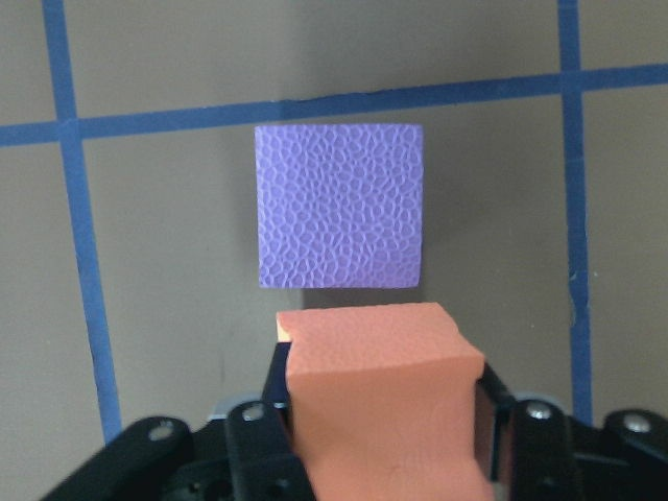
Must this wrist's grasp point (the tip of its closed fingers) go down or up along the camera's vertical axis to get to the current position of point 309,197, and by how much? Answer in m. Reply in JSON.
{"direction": "up", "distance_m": 0.055}

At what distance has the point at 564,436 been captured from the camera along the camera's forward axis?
3.91 inches

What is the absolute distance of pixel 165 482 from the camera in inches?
3.86

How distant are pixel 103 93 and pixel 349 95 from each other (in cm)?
11.3

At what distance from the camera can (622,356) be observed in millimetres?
245

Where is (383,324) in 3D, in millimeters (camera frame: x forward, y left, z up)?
(145, -12, -22)

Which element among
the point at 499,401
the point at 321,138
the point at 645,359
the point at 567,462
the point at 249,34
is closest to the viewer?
the point at 567,462

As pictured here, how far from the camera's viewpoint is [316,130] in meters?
0.155

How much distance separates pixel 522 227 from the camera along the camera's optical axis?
0.236 metres

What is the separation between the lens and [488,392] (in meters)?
0.120

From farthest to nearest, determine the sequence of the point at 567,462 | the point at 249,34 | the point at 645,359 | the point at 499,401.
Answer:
1. the point at 645,359
2. the point at 249,34
3. the point at 499,401
4. the point at 567,462

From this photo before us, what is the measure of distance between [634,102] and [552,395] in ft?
0.485

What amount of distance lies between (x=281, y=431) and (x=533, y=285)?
0.570ft

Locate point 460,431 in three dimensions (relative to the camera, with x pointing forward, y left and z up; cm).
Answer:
(12.5, -3.0, -4.7)

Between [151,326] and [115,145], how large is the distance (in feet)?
0.287

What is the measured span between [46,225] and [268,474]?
0.665ft

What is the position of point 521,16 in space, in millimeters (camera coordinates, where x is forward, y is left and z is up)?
(225, -83, 108)

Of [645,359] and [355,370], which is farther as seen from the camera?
[645,359]

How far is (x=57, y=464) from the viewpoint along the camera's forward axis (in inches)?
9.64

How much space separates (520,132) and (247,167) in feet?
0.426

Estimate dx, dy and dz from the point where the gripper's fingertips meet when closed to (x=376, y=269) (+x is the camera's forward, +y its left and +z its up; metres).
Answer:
(0.002, 0.000, 0.032)

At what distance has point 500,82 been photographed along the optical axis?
229 mm

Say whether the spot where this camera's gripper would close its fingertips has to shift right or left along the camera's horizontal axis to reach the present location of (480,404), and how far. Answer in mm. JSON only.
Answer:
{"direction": "right", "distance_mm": 23}

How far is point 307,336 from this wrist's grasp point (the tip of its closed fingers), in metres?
0.032

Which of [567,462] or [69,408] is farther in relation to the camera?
[69,408]

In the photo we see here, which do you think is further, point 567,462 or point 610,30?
point 610,30

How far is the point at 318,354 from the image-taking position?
0.423 ft
